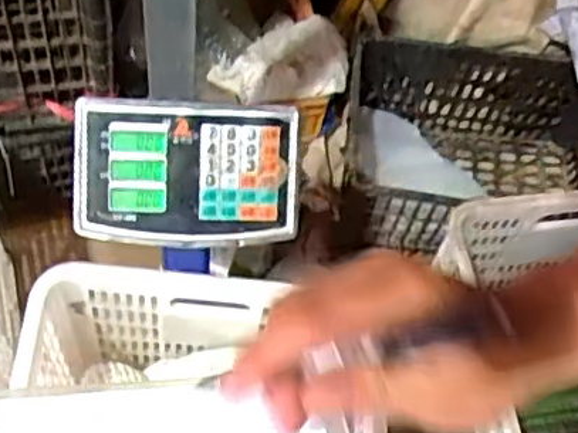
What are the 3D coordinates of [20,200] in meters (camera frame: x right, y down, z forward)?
(-0.447, -0.026, 1.341)

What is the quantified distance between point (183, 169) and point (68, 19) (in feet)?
1.175

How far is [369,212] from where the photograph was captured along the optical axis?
136.4cm

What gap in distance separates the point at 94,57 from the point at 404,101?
0.634 metres

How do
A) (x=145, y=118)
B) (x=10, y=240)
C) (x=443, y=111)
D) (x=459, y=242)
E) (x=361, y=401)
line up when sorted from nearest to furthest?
(x=361, y=401) < (x=145, y=118) < (x=459, y=242) < (x=10, y=240) < (x=443, y=111)

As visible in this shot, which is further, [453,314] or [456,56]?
[456,56]

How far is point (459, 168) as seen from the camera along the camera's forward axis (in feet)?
5.067

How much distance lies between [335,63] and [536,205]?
1.214 ft

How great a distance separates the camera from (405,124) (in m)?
1.529

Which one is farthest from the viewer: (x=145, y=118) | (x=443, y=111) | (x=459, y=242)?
(x=443, y=111)

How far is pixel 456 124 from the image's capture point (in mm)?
1548

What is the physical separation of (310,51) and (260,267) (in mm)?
360

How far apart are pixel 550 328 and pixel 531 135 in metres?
1.262

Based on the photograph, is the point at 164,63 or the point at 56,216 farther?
the point at 56,216

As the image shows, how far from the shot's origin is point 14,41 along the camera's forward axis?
107.7 centimetres

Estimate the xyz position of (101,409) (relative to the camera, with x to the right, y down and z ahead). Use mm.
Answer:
(-99, 102, 421)

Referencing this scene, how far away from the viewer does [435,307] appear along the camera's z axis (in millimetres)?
332

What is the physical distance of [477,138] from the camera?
5.118 feet

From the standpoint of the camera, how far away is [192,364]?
1.086m

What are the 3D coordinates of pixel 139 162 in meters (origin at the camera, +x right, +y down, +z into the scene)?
(-0.152, -0.055, 0.826)

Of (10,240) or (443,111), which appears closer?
(10,240)

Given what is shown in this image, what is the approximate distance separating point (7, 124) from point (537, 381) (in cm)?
100.2

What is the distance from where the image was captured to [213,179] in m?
0.838
